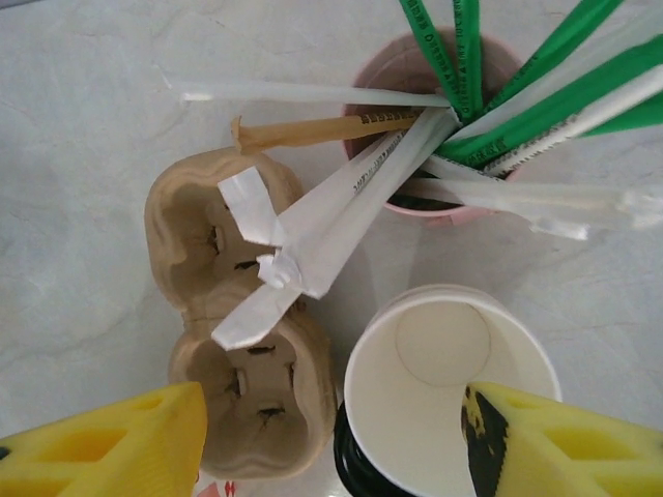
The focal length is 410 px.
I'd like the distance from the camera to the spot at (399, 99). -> It's about 0.215 m away.
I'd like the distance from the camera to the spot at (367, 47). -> It's about 0.320 m away.
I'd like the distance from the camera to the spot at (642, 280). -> It's about 0.275 m away.
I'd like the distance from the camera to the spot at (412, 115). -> It's about 0.240 m away.
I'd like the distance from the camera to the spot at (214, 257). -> It's about 0.306 m away.
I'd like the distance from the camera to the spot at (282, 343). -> It's about 0.295 m away.
